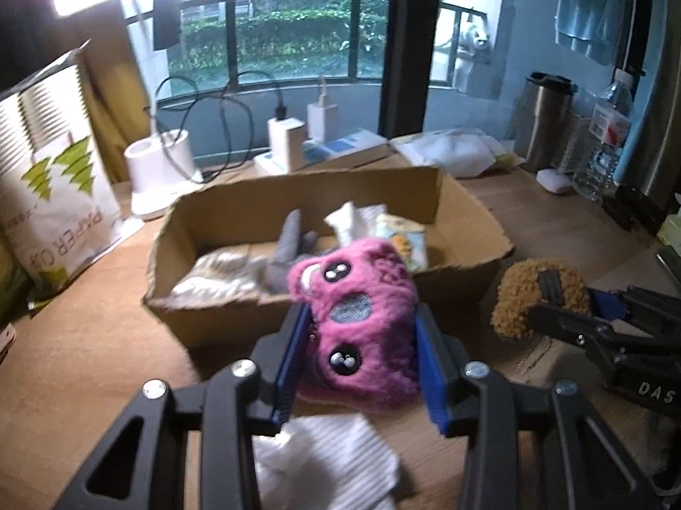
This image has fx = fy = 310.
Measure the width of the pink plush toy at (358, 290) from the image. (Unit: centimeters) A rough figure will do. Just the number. 4
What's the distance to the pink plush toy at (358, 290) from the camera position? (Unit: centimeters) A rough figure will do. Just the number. 11
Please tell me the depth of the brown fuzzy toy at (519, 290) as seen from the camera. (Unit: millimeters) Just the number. 168
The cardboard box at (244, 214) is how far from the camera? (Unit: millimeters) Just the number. 271
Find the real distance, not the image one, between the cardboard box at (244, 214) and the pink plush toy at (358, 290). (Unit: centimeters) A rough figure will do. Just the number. 19
